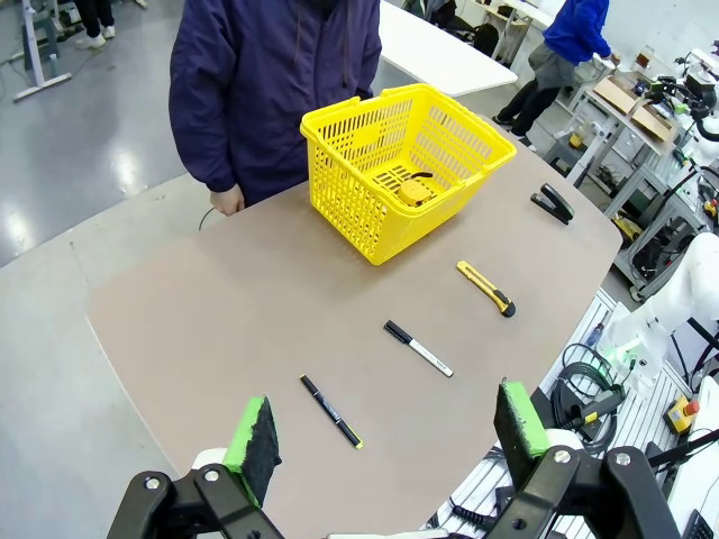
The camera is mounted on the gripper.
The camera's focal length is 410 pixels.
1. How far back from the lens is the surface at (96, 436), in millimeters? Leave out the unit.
1147
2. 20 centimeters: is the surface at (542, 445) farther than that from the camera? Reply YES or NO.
NO
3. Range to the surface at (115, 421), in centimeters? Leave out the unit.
120
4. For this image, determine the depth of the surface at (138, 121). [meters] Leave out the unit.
2.10
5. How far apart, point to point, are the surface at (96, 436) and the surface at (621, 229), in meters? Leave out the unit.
3.12
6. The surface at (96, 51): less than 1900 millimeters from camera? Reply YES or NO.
NO
